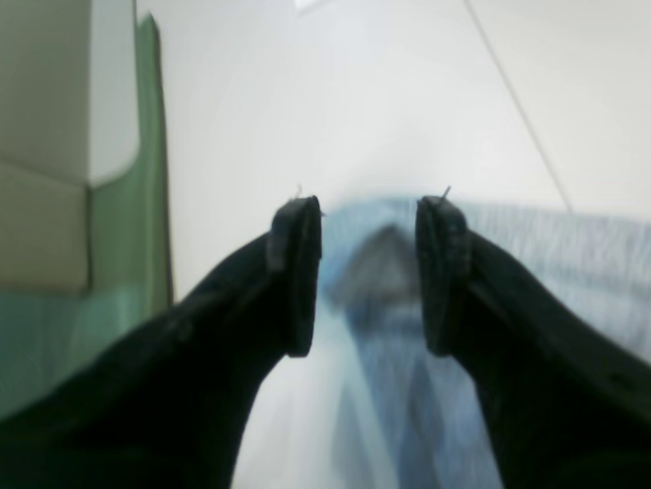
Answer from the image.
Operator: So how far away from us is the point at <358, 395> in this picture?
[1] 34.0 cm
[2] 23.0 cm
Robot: [2] 23.0 cm
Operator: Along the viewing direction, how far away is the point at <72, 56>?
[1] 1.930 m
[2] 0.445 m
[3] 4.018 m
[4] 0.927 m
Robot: [2] 0.445 m
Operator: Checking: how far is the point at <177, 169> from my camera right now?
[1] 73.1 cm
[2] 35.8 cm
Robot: [2] 35.8 cm
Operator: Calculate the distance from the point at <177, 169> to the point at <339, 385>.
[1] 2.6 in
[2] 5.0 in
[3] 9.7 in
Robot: [3] 9.7 in
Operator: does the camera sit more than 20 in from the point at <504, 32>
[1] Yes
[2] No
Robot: [2] No
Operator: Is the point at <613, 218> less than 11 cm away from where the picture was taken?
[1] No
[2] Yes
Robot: [1] No
